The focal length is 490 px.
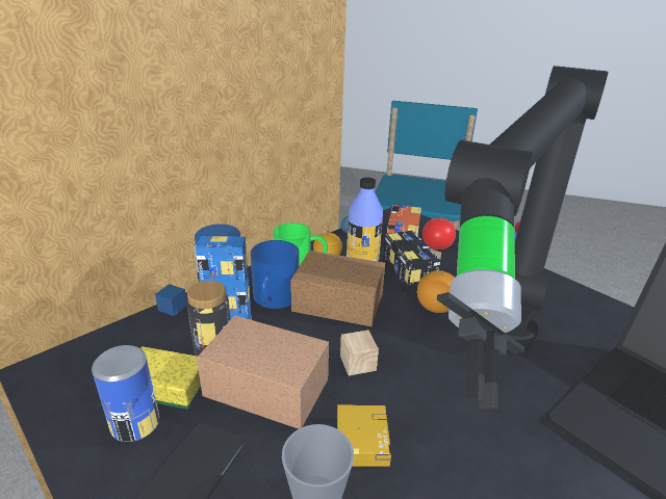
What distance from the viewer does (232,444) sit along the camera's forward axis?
66.3 cm

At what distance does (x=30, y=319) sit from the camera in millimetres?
1033

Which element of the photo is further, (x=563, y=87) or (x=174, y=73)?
(x=174, y=73)

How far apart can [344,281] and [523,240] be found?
1.024ft

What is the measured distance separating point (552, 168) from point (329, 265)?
0.419 m

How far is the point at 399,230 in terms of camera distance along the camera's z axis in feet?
3.653

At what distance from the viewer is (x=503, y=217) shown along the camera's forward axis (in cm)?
49.0

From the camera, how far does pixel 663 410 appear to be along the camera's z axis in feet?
2.390

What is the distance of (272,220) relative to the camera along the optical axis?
139.3 centimetres

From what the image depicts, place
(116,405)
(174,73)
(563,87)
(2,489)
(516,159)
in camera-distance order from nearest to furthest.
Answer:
(516,159) < (116,405) < (563,87) < (174,73) < (2,489)

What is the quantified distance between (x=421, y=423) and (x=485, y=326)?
326mm

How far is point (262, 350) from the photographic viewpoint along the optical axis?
71.9cm

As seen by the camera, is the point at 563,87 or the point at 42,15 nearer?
the point at 563,87

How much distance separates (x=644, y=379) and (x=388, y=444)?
17.57 inches

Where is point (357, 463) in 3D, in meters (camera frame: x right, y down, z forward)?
(0.032, 0.281, 0.645)

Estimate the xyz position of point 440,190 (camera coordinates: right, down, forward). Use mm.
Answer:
(544, -297, 2477)

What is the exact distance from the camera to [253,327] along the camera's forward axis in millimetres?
763
